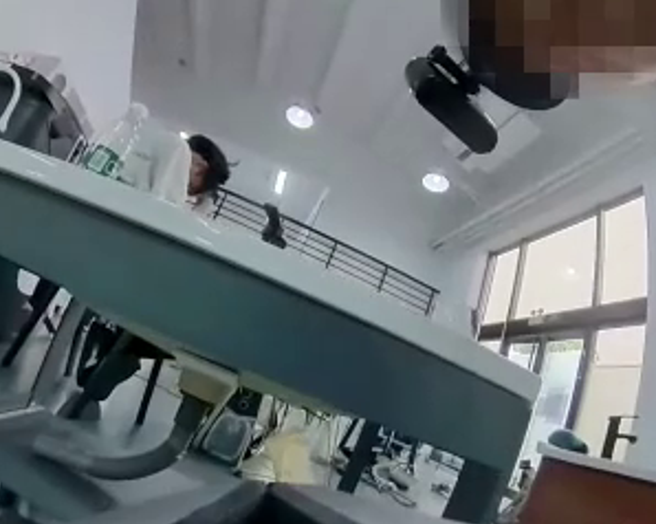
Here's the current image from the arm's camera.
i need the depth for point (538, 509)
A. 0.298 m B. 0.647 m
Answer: B
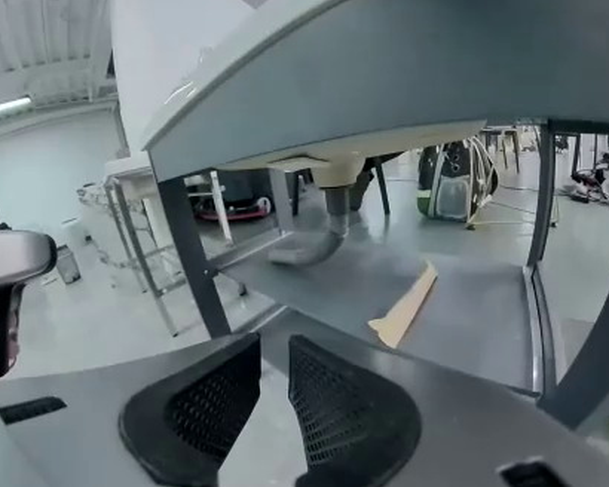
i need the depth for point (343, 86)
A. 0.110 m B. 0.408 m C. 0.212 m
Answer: A
